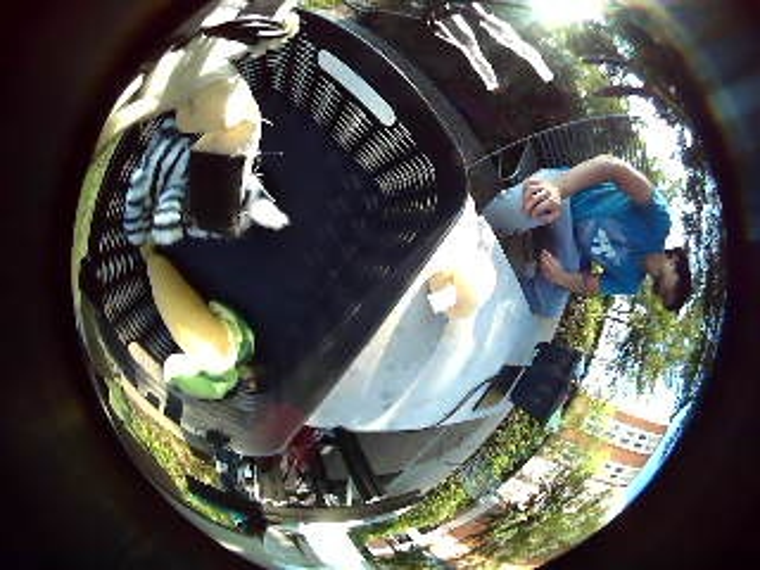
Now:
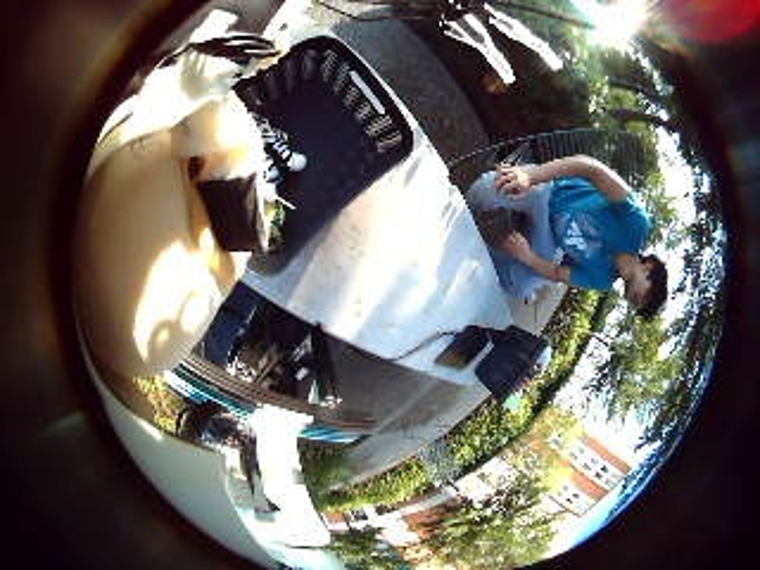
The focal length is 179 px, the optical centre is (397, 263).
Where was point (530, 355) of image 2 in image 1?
[566, 371]
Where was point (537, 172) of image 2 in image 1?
[565, 182]
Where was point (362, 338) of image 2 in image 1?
[395, 424]
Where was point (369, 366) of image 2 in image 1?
hidden
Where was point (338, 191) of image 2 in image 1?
[332, 271]
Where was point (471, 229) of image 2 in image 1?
[503, 265]
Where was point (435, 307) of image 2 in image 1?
[474, 364]
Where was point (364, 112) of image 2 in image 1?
[355, 130]
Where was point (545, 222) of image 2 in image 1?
[568, 233]
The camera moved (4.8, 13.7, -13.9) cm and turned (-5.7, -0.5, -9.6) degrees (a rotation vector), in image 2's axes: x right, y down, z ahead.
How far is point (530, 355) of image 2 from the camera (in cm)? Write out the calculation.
In image 1: (566, 371)
Lens distortion: too large to triangulate
Depth: about 83.2 cm
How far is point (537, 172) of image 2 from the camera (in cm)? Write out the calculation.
In image 1: (565, 182)
Lens distortion: too large to triangulate
Depth: about 49.2 cm
